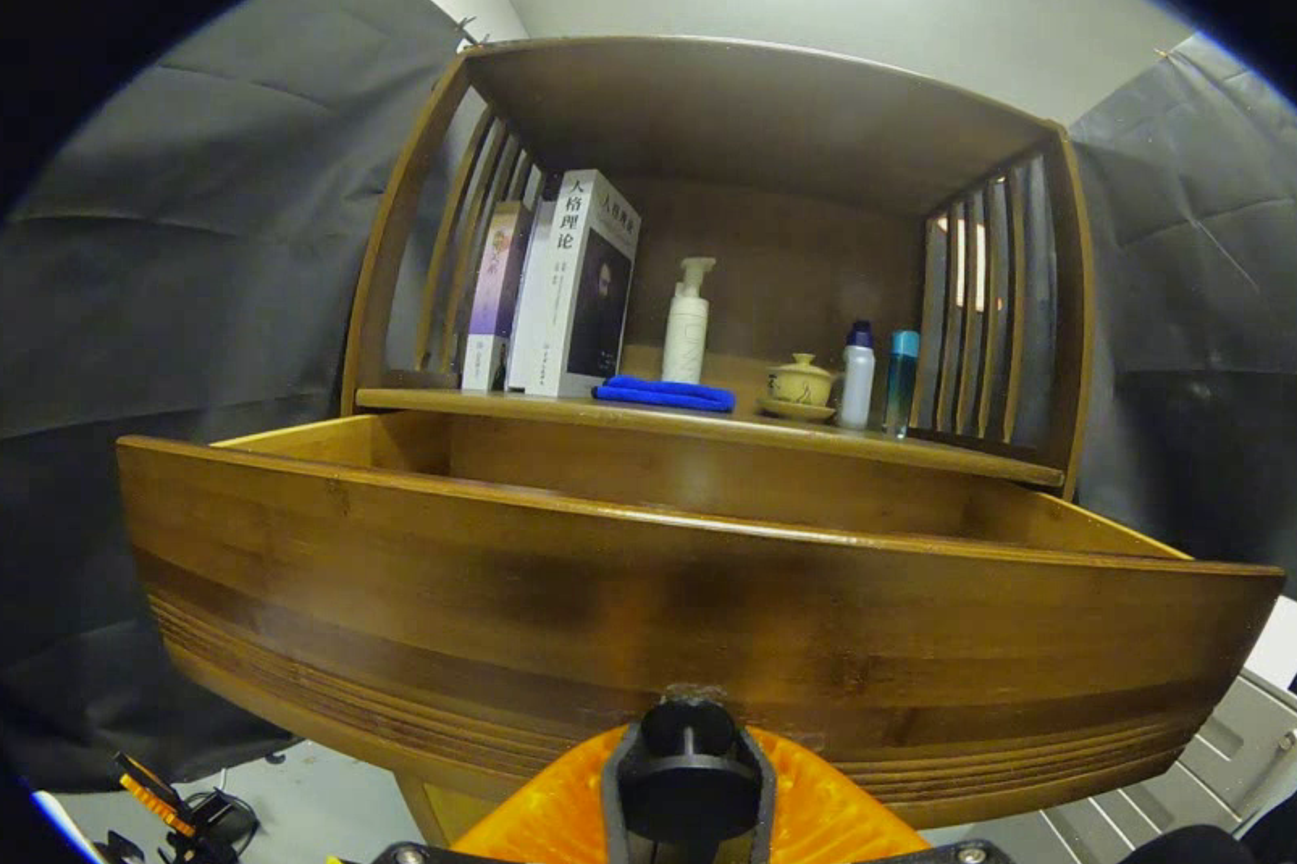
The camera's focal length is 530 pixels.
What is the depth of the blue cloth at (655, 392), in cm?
53.8
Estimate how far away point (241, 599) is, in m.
0.149
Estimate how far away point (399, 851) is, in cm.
6.3
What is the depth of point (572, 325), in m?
0.455
